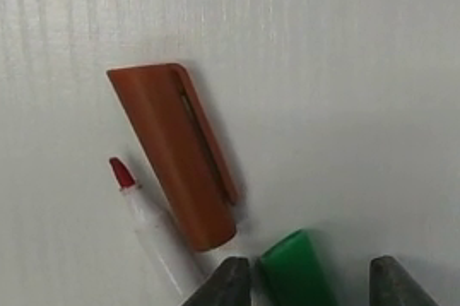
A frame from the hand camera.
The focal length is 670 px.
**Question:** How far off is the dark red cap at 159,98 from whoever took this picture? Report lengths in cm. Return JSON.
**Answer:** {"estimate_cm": 13.3}

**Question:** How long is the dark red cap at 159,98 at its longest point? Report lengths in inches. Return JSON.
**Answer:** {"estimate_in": 1.6}

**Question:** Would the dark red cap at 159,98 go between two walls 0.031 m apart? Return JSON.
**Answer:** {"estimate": true}

